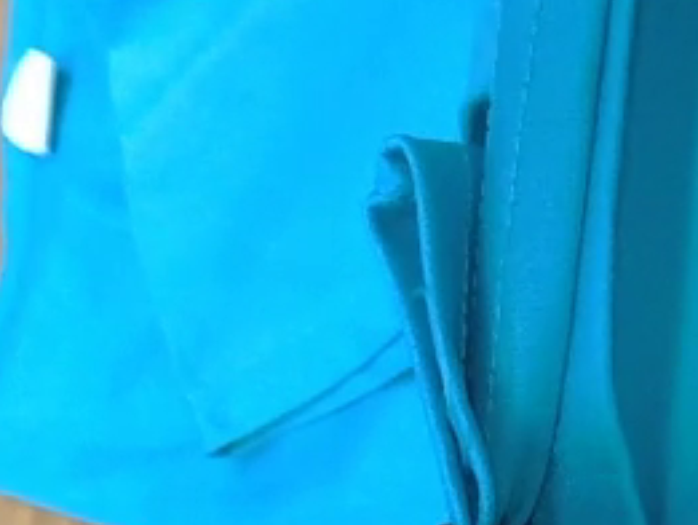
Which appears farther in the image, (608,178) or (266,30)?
(266,30)

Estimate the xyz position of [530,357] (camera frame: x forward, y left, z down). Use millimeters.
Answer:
(145, -25, 13)

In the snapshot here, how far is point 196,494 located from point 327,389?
5.7 centimetres

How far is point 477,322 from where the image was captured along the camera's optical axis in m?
0.147

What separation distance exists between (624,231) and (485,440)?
1.93 inches

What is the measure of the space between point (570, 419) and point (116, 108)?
184mm

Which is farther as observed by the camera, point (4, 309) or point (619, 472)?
point (4, 309)

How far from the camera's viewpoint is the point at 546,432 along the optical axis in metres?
0.146

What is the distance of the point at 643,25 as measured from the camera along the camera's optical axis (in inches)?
6.65

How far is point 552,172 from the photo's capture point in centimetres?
15.3

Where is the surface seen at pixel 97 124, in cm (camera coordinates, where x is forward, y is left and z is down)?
(31.4, 6.8, -3.7)

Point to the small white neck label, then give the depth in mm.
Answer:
[33,97], 325 mm

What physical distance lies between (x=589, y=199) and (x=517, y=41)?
1.01 inches

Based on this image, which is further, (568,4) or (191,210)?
(191,210)

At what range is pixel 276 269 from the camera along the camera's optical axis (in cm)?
26.4

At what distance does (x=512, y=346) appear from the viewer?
5.71 inches

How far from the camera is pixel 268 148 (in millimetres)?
267

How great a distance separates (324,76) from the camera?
25.6 cm
